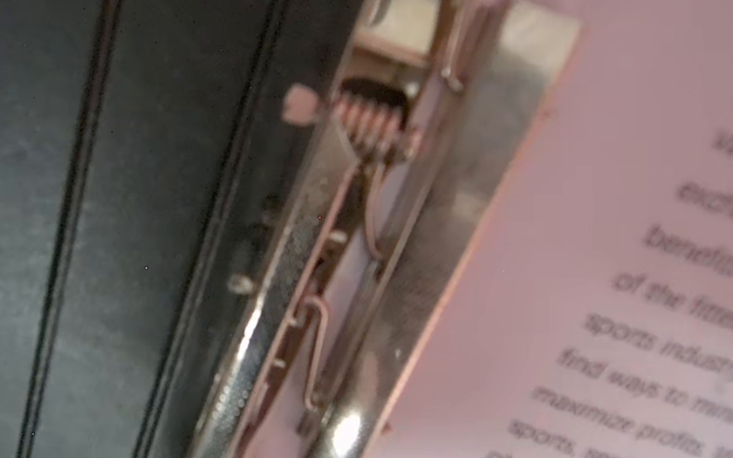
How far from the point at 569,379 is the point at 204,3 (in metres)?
0.07

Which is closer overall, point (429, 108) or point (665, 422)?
point (429, 108)

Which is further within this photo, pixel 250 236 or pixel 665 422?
pixel 665 422

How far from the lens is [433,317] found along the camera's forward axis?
8.5 cm

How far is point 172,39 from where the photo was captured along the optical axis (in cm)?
6.8

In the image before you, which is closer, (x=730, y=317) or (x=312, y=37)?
(x=312, y=37)

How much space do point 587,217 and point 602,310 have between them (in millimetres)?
14

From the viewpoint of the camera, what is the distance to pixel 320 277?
0.274 ft

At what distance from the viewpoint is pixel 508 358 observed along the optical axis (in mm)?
95

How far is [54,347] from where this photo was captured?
0.09 meters

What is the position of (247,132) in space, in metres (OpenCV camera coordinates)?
(-0.016, -0.012, 0.075)

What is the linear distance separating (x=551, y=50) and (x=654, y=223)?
0.091 ft

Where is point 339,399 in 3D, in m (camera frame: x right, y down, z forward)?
(-0.005, 0.024, 0.090)

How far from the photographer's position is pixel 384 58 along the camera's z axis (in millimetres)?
74

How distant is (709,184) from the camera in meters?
0.09

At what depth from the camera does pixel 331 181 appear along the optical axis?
0.255 ft

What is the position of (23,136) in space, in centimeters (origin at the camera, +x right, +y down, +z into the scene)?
(-4.6, -1.2, 7.0)

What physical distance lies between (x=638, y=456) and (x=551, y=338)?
0.03 metres

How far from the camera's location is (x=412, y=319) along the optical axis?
0.09 meters
